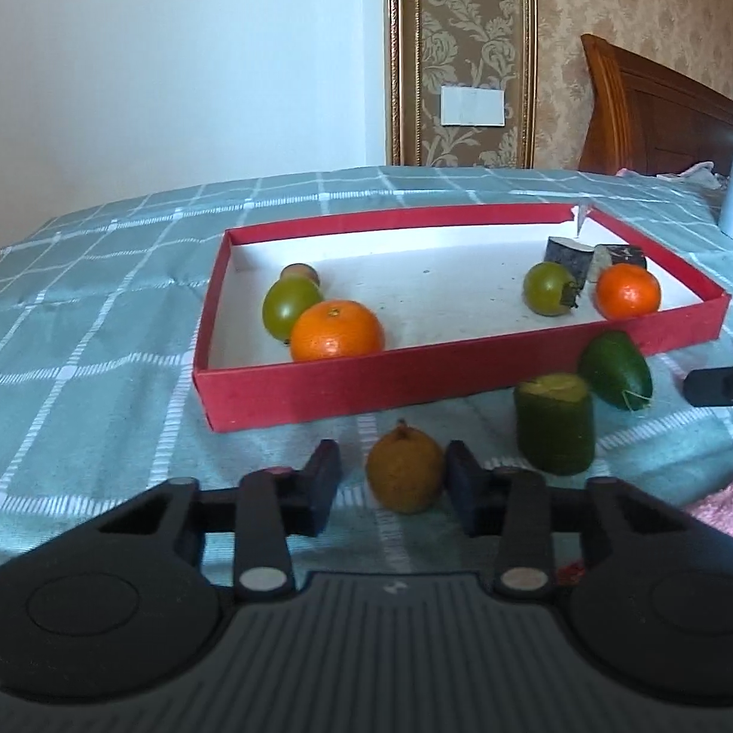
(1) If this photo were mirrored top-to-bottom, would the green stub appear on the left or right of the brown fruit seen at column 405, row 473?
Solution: right
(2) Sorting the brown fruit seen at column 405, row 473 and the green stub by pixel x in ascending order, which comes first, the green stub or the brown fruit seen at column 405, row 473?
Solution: the brown fruit
